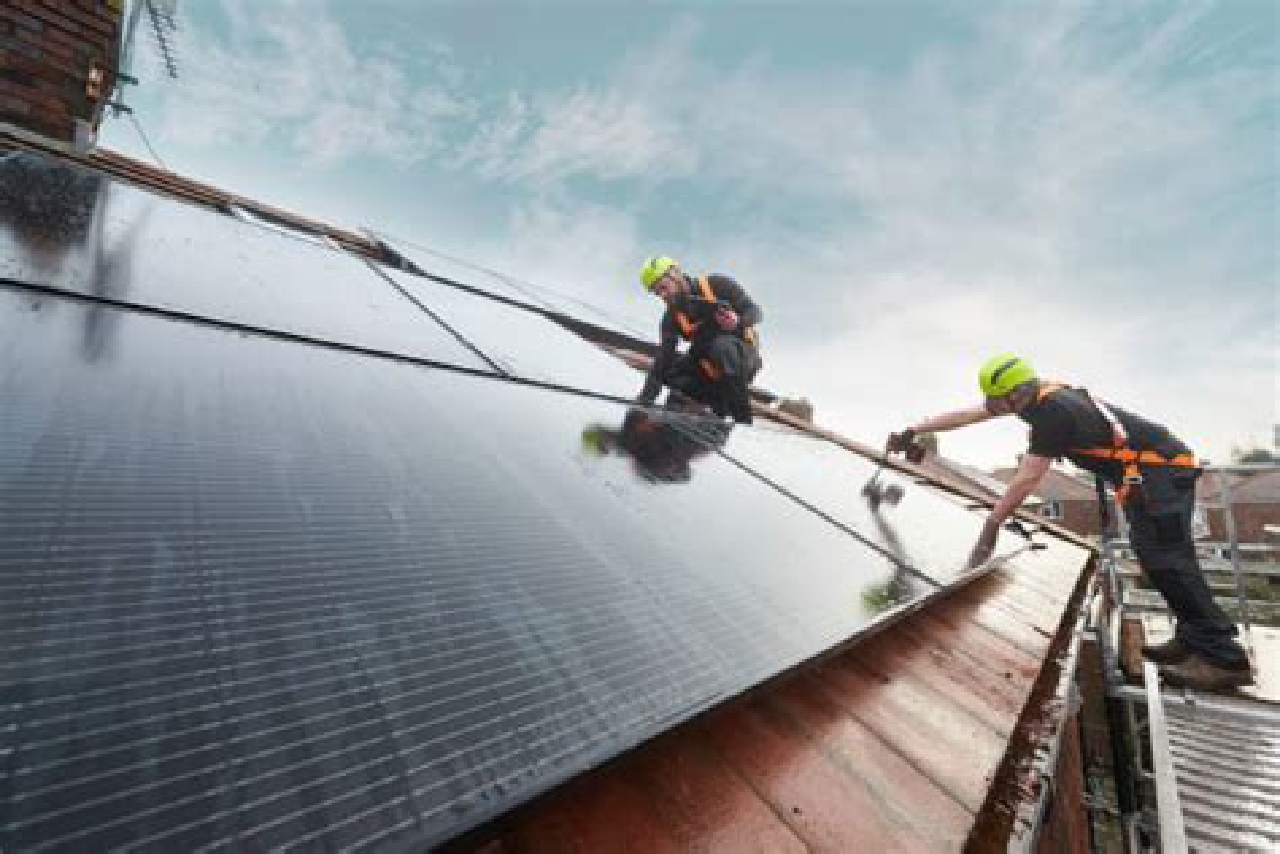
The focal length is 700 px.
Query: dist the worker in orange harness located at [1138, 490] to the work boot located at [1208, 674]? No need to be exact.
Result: 83 cm
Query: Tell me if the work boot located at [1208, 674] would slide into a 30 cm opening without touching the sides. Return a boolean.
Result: true
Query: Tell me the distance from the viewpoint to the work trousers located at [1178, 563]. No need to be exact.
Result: 287 cm
